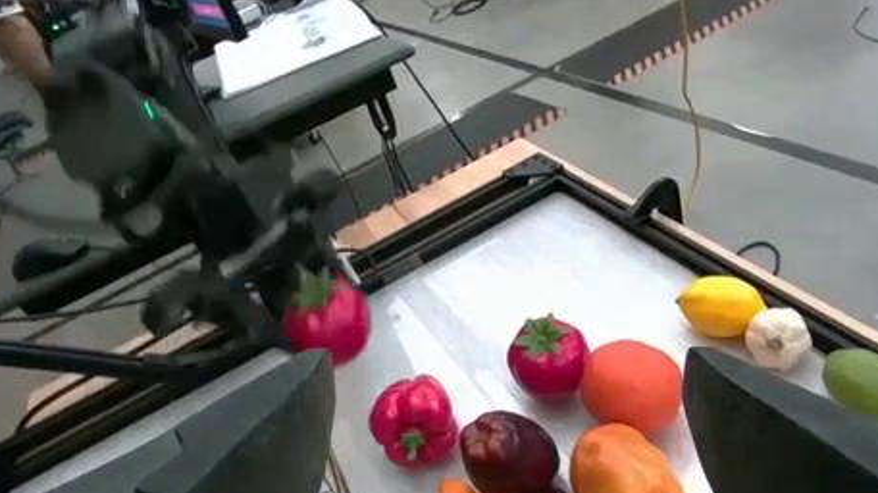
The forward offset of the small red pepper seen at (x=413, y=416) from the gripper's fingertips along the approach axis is 34.6 centimetres.
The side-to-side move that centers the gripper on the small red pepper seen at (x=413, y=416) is 4.6 centimetres to the left.
